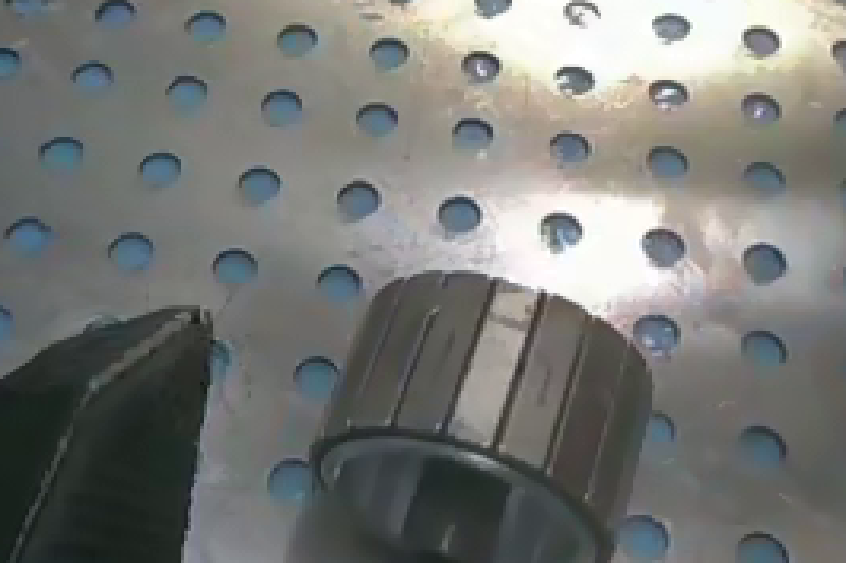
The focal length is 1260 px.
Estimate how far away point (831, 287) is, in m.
0.175
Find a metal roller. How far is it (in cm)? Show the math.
Position in the image: (478, 440)
Edge pixels: (340, 377), (630, 474)
Span in pixels = sqrt((630 - 340)^2 + (474 - 377)^2) = 306 px
True span ≈ 3.3 cm
Distance = focal length * true span / span in pixels = 1260 * 3.3 / 306 = 13.6 cm
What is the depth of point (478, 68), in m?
0.196
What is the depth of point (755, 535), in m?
0.153
